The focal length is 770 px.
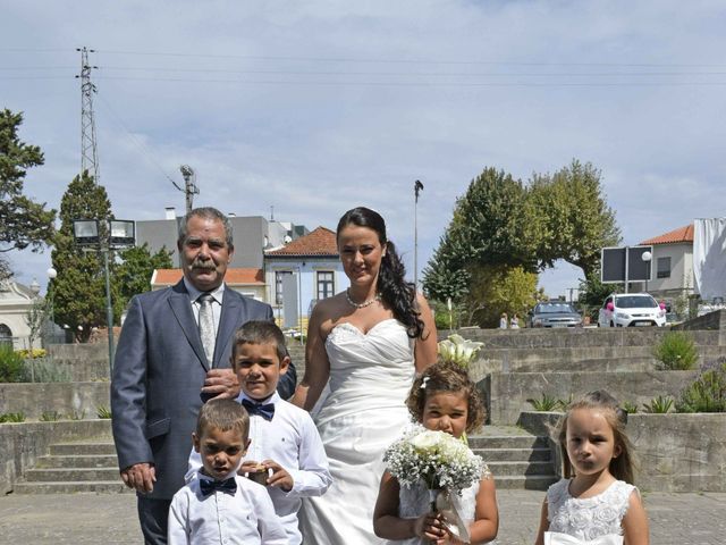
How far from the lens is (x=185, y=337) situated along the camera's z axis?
3619 millimetres

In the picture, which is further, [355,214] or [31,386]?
[31,386]

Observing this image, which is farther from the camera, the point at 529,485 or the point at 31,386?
the point at 31,386

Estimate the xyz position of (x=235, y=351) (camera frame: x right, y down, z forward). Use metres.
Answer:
(-0.56, 0.34, 3.36)

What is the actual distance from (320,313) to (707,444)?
7015 millimetres

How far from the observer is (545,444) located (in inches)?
422

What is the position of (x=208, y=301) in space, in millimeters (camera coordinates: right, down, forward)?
(-756, 141, 3750)

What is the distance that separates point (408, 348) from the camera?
14.4 ft

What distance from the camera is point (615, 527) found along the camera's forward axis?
301 centimetres

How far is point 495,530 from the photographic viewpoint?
123 inches

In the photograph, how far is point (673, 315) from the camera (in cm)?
3238

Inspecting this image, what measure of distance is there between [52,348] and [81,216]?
2860 centimetres

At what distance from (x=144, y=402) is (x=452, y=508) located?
5.03ft

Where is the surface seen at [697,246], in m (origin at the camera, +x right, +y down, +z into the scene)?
(15.07, -1.15, 34.66)

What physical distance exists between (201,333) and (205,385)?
31cm

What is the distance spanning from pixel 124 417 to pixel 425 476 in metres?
1.45

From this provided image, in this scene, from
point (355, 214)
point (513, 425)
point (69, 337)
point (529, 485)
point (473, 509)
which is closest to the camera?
point (473, 509)

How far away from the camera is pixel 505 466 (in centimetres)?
1037

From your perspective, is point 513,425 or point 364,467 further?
point 513,425

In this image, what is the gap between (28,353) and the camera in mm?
21797

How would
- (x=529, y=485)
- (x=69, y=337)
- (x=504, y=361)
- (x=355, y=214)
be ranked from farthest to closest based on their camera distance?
(x=69, y=337) → (x=504, y=361) → (x=529, y=485) → (x=355, y=214)

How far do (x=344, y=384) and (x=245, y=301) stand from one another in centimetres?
97

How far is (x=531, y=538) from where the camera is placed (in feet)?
24.1
